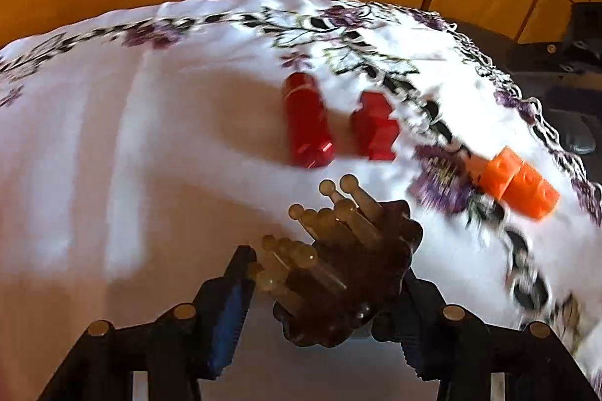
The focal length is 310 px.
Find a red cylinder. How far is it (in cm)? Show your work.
Location: (308, 123)
Edges: (287, 122), (326, 116)
Size in the image = √((326 − 287)² + (122 − 116)²) = 39 px
Actual size ≈ 2.3 cm
Distance = focal length × actual size / size in the image = 310 × 2.3 / 39 = 18.3 cm
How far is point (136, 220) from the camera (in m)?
0.128
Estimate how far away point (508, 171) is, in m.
0.179
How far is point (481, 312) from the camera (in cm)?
13.1
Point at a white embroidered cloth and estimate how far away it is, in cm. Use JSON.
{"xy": [123, 152], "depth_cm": 15.0}
